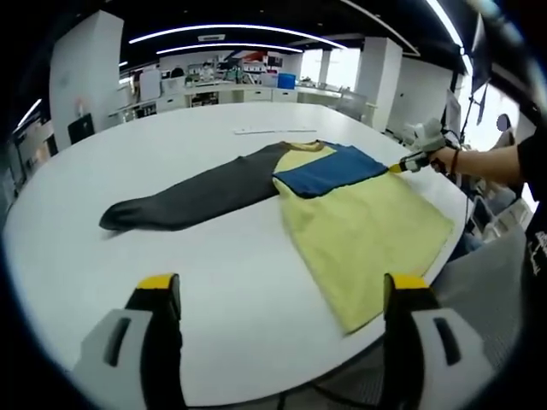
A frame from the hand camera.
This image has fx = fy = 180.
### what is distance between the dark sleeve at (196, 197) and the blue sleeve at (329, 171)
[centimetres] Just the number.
27.1

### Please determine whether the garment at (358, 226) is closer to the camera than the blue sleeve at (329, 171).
yes

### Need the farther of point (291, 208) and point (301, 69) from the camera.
point (301, 69)

